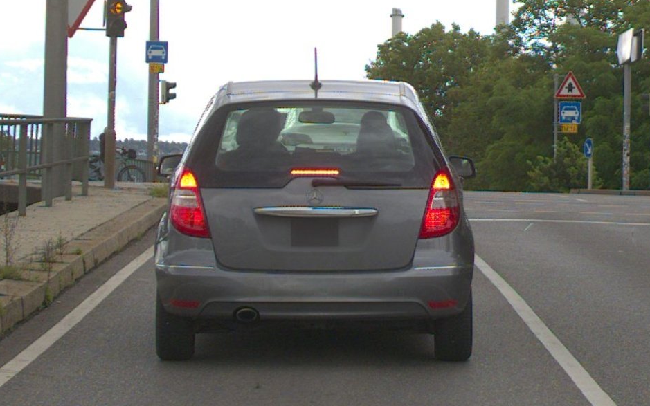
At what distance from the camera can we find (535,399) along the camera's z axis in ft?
38.2

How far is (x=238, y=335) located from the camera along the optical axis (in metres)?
12.8

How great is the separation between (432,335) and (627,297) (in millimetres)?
5264

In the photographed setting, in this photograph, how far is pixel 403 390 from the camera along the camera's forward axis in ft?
39.1

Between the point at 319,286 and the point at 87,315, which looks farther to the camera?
the point at 87,315

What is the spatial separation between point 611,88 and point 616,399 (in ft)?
223

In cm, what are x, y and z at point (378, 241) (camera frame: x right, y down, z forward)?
(28, 20, 1235)

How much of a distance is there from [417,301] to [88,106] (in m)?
19.9

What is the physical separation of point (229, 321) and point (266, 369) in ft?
1.41

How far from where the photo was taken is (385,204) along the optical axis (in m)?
12.4

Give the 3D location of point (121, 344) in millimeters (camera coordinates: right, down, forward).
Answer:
(-1189, 824, 13953)

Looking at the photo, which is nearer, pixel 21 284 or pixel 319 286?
pixel 319 286

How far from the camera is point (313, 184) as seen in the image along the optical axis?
12288mm

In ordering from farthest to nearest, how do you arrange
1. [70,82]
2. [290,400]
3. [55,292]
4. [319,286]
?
[70,82] > [55,292] > [319,286] > [290,400]

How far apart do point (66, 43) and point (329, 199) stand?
1978 centimetres

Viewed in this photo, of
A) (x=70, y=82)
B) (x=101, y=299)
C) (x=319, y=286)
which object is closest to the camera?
(x=319, y=286)

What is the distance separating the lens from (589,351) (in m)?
13.8

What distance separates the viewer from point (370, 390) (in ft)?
38.9

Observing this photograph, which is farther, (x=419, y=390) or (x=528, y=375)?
(x=528, y=375)

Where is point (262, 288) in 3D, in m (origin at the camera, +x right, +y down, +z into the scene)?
(-0.33, 0.44, 12.31)

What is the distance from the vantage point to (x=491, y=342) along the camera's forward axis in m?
14.2

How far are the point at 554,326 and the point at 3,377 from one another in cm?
429

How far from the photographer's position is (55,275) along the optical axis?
16077 millimetres
